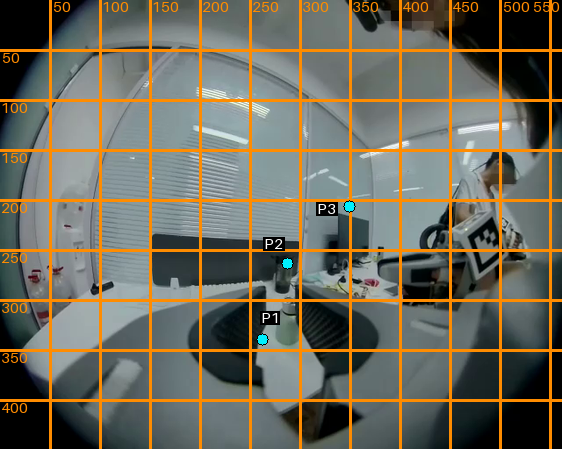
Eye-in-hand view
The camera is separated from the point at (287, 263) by 0.600 meters.
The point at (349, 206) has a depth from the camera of 1.234 meters.
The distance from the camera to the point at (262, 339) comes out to 0.296 meters.
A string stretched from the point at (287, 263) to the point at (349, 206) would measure 0.969 meters.
